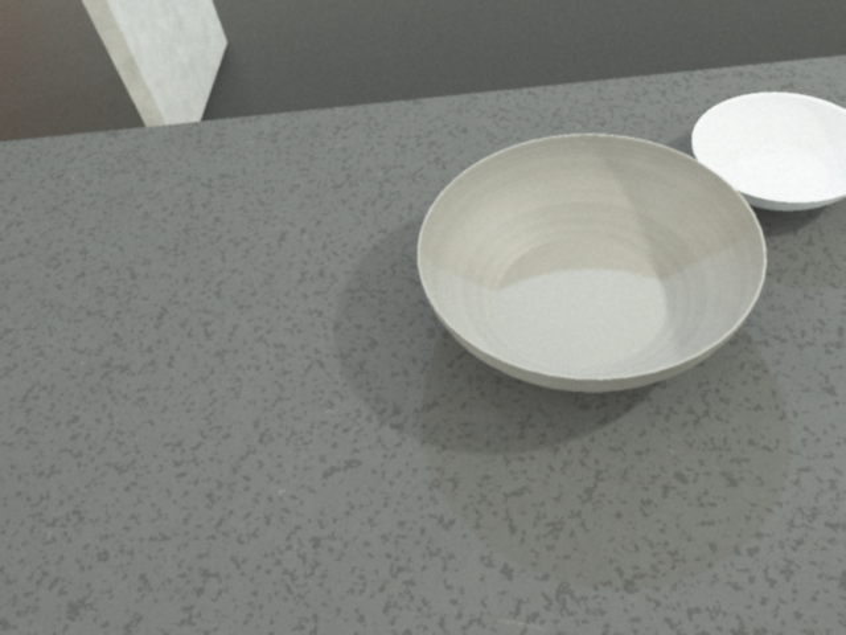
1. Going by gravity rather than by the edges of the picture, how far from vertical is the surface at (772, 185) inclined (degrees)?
90 deg
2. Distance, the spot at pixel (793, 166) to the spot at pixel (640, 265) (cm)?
13.1 centimeters
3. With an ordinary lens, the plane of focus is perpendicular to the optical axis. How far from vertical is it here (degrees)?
50 deg
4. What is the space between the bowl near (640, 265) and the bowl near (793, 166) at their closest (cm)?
2.2 centimeters
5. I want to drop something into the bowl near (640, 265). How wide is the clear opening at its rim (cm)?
17.7 centimeters
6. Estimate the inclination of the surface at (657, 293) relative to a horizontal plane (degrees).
0 deg
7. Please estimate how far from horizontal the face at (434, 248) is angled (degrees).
64 deg
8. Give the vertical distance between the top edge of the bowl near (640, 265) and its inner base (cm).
4.8 centimeters
